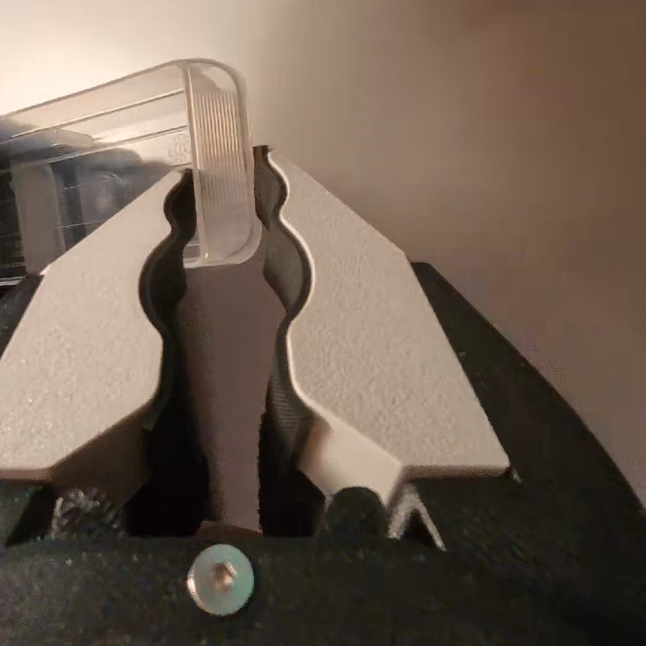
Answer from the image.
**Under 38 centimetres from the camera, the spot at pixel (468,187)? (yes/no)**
yes

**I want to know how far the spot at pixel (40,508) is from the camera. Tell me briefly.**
The camera is 6.2 centimetres from the spot at pixel (40,508).

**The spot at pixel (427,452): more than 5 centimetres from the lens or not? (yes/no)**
yes

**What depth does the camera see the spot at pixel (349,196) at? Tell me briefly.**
Roughly 28.6 centimetres from the viewpoint.

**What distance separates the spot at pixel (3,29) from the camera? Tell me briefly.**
It's 30.9 centimetres away.

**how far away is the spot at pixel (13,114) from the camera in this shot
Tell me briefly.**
The depth is 14.9 centimetres.

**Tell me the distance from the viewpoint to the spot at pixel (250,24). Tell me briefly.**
Roughly 27.9 centimetres.

